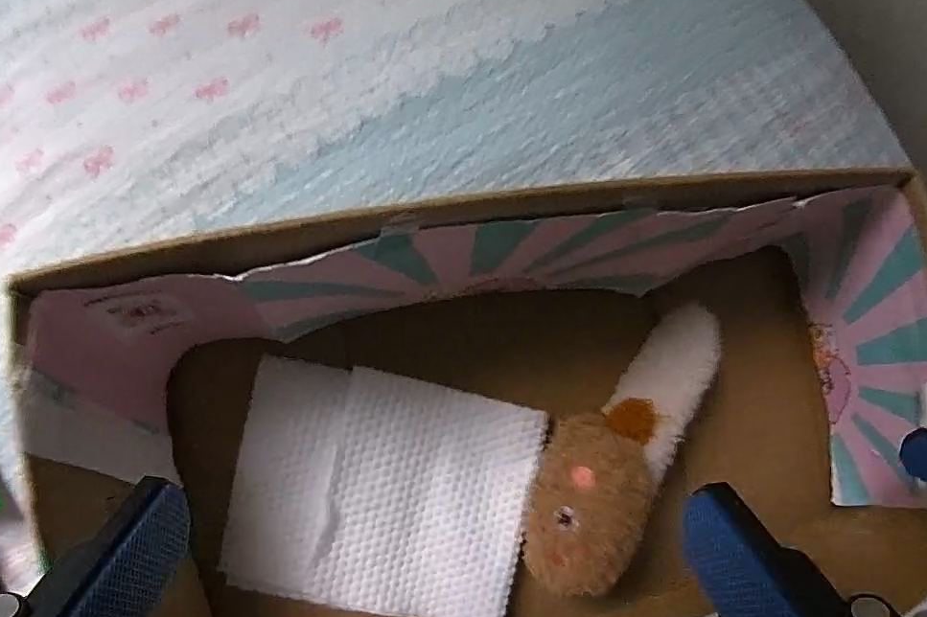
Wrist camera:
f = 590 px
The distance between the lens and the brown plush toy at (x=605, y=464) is 20.7 centimetres.
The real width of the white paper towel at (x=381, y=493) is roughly 11.0 centimetres.
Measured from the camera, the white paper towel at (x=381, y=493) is 21.0 centimetres away.
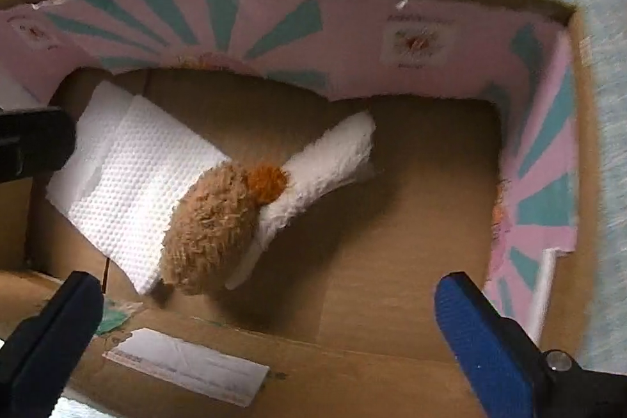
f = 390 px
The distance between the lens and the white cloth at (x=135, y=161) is 23.8 centimetres.
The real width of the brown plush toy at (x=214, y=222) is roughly 4.1 centimetres.
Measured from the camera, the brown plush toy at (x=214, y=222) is 17.9 centimetres away.
